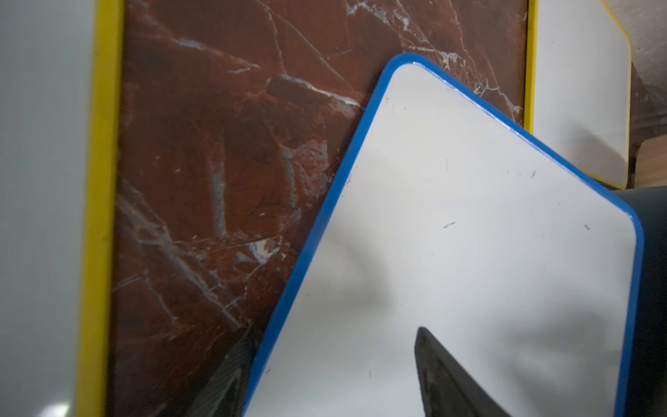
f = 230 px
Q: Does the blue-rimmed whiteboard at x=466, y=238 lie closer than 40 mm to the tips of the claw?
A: no
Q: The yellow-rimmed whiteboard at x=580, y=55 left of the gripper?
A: no
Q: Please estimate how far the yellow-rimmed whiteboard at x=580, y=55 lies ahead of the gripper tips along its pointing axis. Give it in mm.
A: 241 mm
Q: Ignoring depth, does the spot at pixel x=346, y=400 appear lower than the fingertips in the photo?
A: yes
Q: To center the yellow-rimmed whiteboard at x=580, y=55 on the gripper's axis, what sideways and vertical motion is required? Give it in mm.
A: 277 mm right and 112 mm up
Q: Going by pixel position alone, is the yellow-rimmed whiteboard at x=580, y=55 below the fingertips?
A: no
